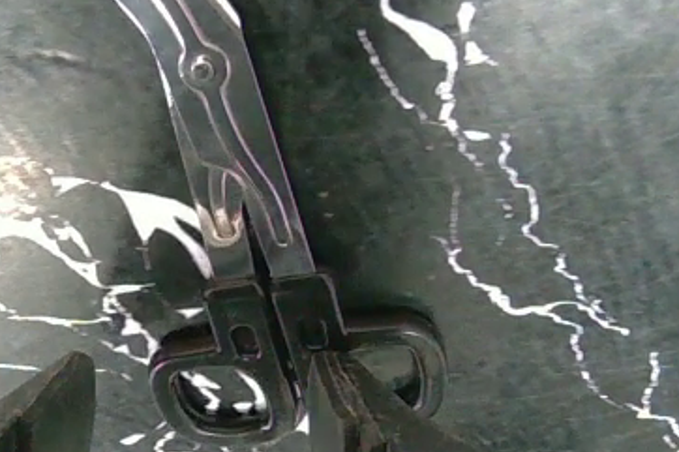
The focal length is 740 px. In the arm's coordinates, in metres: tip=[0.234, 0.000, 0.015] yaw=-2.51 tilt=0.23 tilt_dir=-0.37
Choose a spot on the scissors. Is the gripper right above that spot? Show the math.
Scissors: pixel (272, 312)
Going straight down, the gripper lands at: (201, 353)
Gap right in the picture ≈ 0.014 m
Gap up in the picture ≈ 0.012 m
Picture right, in the arm's axes = (cos(yaw), sin(yaw)) = (cos(-2.51), sin(-2.51)) = (-0.807, -0.590)
Picture up, in the arm's axes = (-sin(yaw), cos(yaw)) = (0.590, -0.807)
Move = gap right × picture right + gap up × picture up = 0.014 × (-0.807, -0.590) + 0.012 × (0.590, -0.807) = (-0.004, -0.018) m
Goal = tip + move = (0.234, 0.000) + (-0.004, -0.018) = (0.230, -0.018) m
Distance to move = √((-0.004)² + (-0.018)²) = 0.018 m
Lined up (within 0.02 m)? 0.018 < 0.02, so yes
